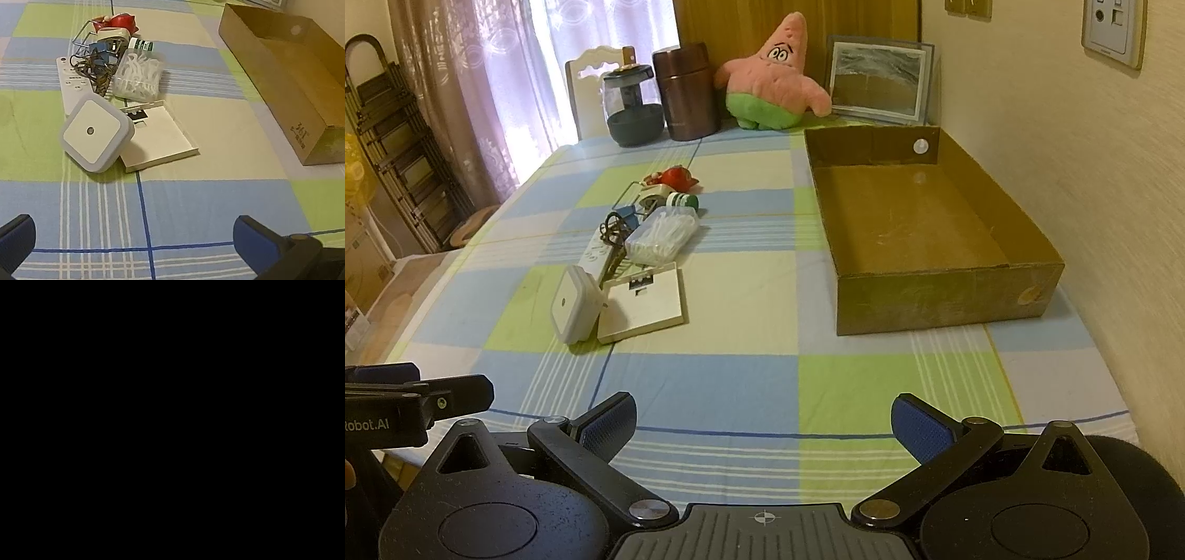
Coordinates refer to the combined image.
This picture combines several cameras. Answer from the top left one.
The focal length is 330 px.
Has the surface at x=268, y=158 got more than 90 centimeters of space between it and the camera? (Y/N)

N

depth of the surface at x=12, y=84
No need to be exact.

39 centimeters

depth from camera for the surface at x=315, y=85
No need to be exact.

54 centimeters

